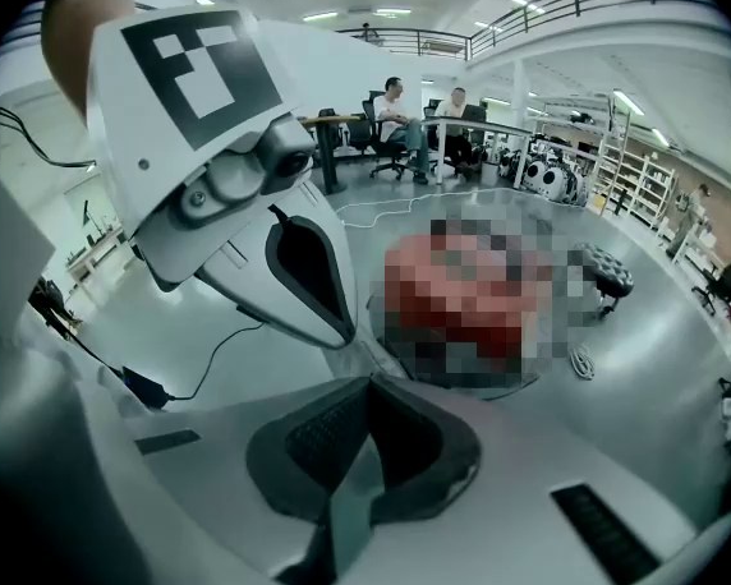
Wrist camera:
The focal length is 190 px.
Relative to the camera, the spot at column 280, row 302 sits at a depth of 4.3 in.
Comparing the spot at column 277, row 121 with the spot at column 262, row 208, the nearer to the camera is the spot at column 277, row 121.
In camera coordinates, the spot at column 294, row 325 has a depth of 4.4 in.
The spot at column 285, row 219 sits 4.5 in from the camera.
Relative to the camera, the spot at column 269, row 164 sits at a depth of 3.3 in.
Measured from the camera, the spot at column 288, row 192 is 4.4 in away.
